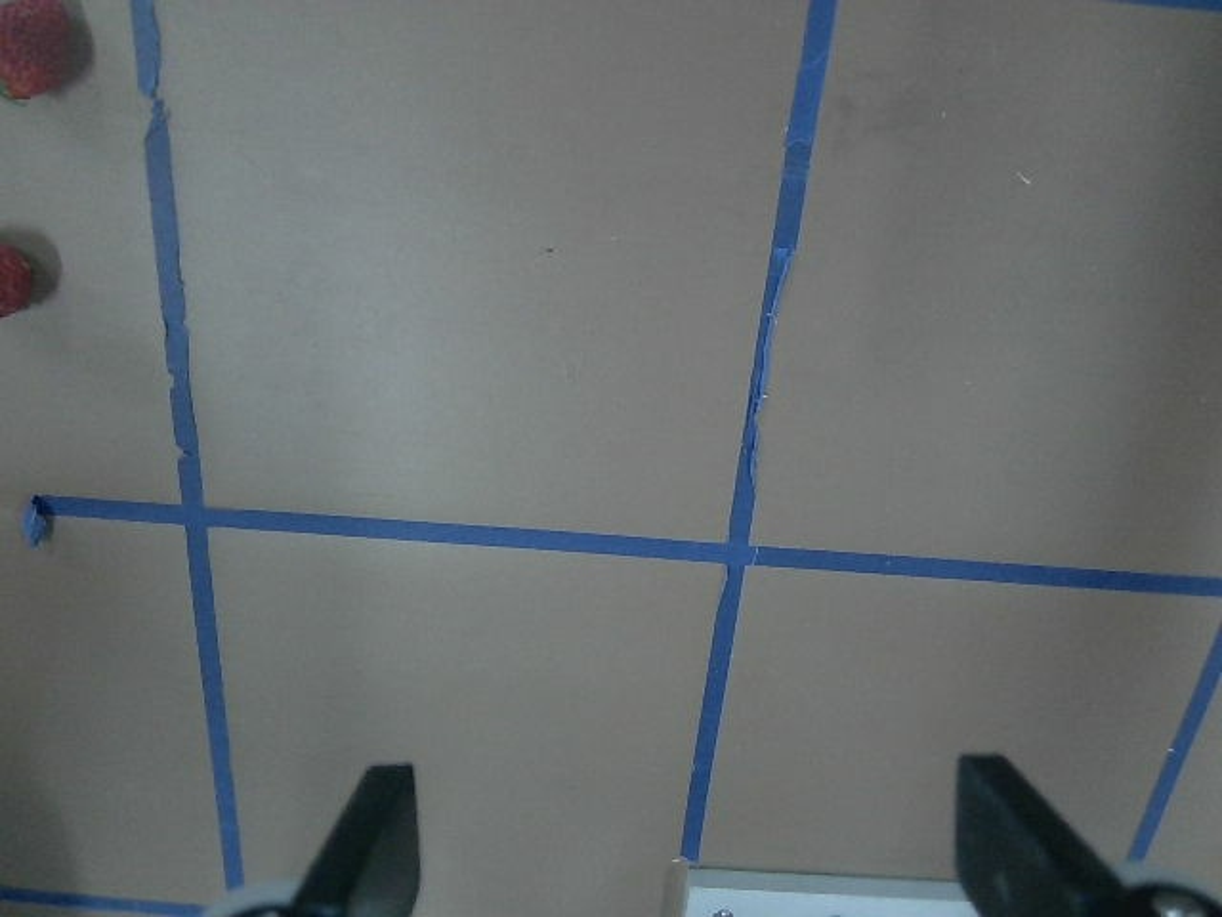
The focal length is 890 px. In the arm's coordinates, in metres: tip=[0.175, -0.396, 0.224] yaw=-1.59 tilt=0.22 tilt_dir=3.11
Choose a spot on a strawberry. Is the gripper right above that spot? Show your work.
Strawberry: at (14, 268)
Spot straight below the gripper: (646, 427)
Offset right in the picture: about -0.241 m
Offset up in the picture: about 0.075 m
Picture right, in the arm's axes = (cos(yaw), sin(yaw)) = (cos(-1.59), sin(-1.59)) = (-0.019, -1.000)
Picture up, in the arm's axes = (-sin(yaw), cos(yaw)) = (1.000, -0.019)
Move = offset right * picture right + offset up * picture up = -0.241 * (-0.019, -1.000) + 0.075 * (1.000, -0.019) = (0.080, 0.240) m
Goal = tip + move = (0.175, -0.396) + (0.080, 0.240) = (0.255, -0.156) m
Length of the move = sqrt(0.080^2 + 0.240^2) = 0.253 m
Lined up (within 0.02 m)? 0.253 >= 0.02, so no
